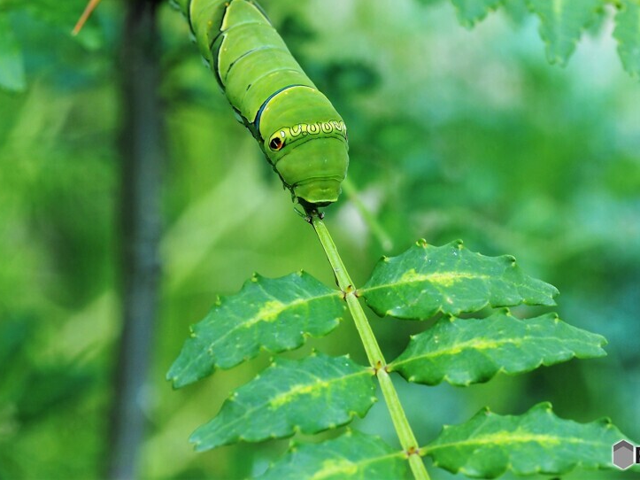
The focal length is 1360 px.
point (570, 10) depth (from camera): 0.233 meters
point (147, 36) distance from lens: 0.267 meters
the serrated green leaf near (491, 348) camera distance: 0.184 meters
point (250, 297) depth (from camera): 0.186 meters
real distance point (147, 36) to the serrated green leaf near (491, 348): 0.112 meters
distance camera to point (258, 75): 0.204 meters
